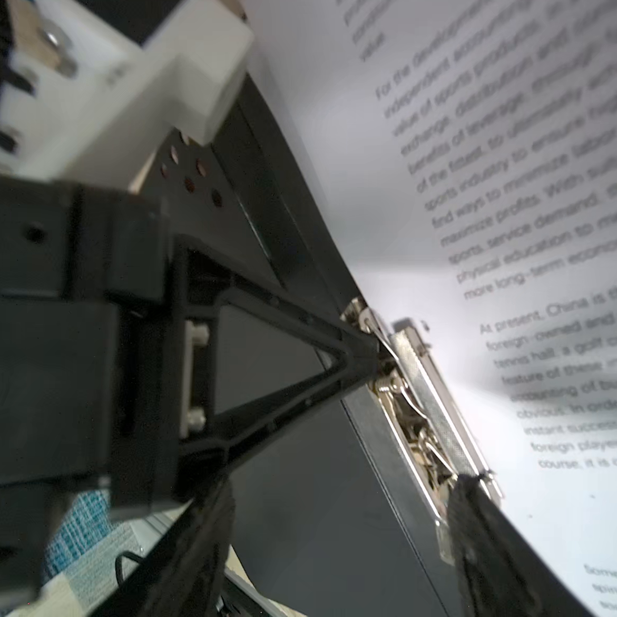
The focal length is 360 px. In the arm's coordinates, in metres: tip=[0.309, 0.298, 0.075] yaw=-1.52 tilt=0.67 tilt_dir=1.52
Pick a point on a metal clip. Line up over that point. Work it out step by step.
Metal clip: pixel (433, 412)
Spot straight below the gripper: (427, 393)
Gap right in the image ≈ 0.003 m
Gap up in the image ≈ -0.007 m
Image right, in the arm's axes = (cos(yaw), sin(yaw)) = (cos(-1.52), sin(-1.52)) = (0.051, -0.999)
Image up, in the arm's axes = (-sin(yaw), cos(yaw)) = (0.999, 0.051)
Move = gap right × image right + gap up × image up = 0.003 × (0.051, -0.999) + (-0.007) × (0.999, 0.051) = (-0.007, -0.003) m
Target = tip + move = (0.309, 0.298) + (-0.007, -0.003) = (0.302, 0.295) m
Distance to move = √((-0.007)² + (-0.003)²) = 0.008 m
Already lined up (within 0.02 m)? 0.008 < 0.02, so yes
